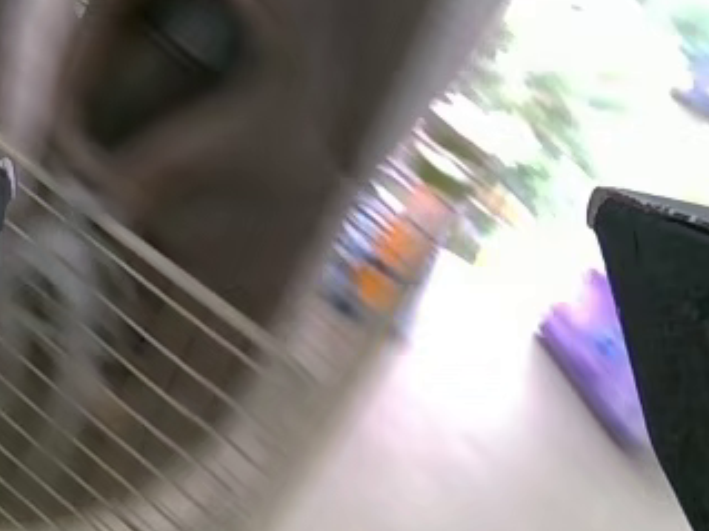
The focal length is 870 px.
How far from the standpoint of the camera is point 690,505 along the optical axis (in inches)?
3.43

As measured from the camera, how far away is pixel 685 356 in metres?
0.087

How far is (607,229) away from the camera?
10.5 centimetres

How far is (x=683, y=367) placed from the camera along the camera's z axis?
0.088m
